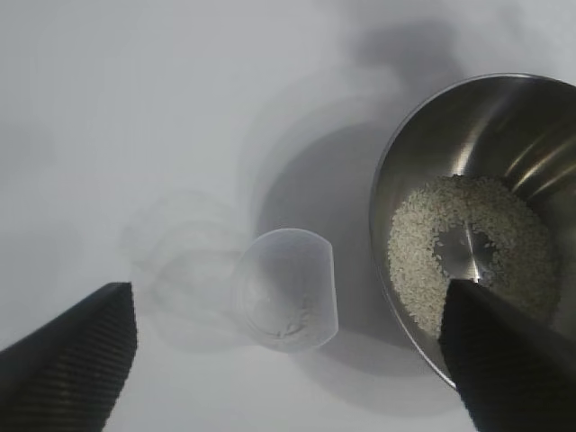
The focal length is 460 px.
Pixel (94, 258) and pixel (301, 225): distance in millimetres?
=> About 153 mm apart.
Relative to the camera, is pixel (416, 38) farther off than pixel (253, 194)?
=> yes
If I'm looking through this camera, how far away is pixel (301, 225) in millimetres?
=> 363 mm or so.
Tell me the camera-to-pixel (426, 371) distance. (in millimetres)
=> 344 mm, roughly.
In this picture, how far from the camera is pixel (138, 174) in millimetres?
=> 358 mm from the camera.
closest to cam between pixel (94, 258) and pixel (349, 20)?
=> That's pixel (94, 258).
